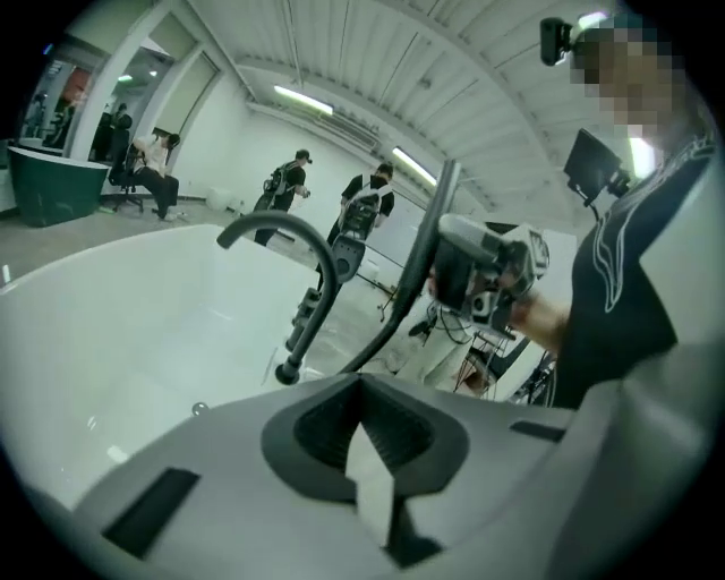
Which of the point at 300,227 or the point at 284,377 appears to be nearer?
the point at 300,227

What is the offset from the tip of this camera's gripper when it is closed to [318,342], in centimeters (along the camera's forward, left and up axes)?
(117.9, 32.4, -36.2)

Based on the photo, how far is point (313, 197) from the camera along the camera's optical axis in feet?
10.961

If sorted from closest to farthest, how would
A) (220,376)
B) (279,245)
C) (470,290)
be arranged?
(470,290)
(220,376)
(279,245)

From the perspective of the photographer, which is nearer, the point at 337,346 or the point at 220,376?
the point at 220,376

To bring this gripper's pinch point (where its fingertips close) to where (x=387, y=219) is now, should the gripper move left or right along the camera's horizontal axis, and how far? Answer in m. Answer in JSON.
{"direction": "right", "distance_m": 0.380}

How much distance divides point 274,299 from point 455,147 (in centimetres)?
297.5

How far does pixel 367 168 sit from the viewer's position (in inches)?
128.33

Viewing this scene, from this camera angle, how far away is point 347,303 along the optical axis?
2.275 metres

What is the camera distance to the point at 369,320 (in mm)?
2184

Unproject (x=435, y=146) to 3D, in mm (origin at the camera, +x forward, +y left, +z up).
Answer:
(2067, -1198, 2249)

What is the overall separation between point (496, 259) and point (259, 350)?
95.7 centimetres

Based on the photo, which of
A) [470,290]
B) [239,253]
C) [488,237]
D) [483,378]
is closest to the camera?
[488,237]

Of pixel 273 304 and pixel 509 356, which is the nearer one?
pixel 273 304

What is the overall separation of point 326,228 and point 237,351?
11.132 ft

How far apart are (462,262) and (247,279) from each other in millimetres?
981

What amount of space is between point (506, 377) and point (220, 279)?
2826 mm

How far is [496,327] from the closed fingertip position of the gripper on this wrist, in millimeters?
179

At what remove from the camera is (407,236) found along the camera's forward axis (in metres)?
2.220

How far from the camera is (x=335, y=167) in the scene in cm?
317.0

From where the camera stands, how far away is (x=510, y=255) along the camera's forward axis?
0.157 m

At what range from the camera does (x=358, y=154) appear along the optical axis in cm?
293.7

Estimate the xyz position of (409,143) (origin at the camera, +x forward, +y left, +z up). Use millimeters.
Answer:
(2142, -797, 2323)

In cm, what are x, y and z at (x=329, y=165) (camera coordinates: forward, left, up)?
(314.1, 63.8, 265.5)

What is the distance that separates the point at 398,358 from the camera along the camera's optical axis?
5.534 ft

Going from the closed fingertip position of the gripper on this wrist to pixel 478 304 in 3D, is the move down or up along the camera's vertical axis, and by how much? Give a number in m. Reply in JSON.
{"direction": "up", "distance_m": 0.035}

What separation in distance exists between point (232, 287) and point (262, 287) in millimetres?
169
